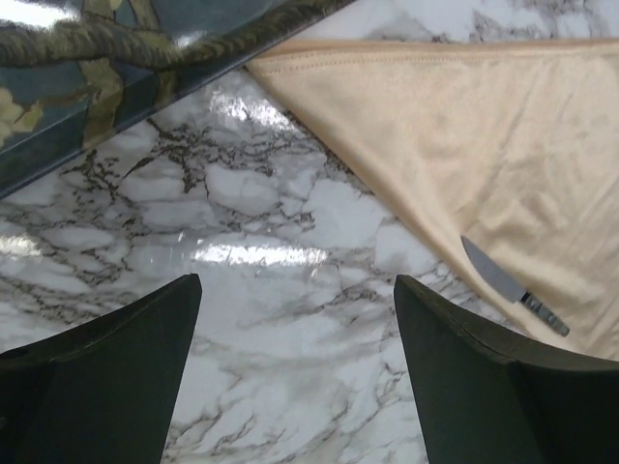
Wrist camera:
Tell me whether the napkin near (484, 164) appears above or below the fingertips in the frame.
Above

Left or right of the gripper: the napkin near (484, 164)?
Right

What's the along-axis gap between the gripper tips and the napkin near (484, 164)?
About 5.2 inches

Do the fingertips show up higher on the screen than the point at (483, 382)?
Yes

